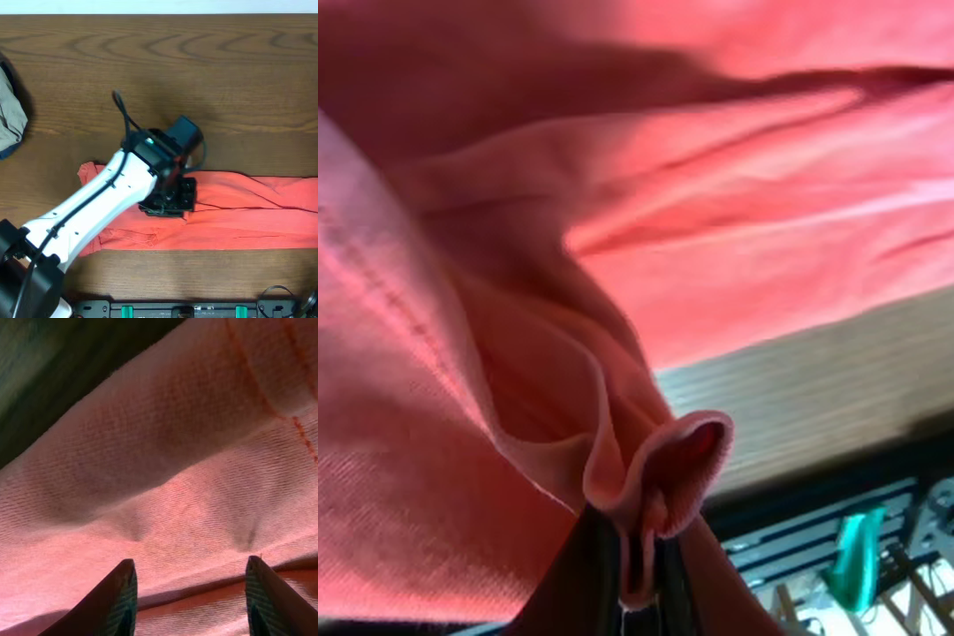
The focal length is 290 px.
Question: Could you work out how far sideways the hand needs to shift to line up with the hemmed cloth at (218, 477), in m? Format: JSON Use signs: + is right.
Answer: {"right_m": 0.009}

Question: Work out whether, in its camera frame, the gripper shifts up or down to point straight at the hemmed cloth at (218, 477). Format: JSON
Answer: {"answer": "up"}

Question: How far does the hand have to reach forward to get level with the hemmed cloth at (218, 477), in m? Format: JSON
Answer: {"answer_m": 0.005}

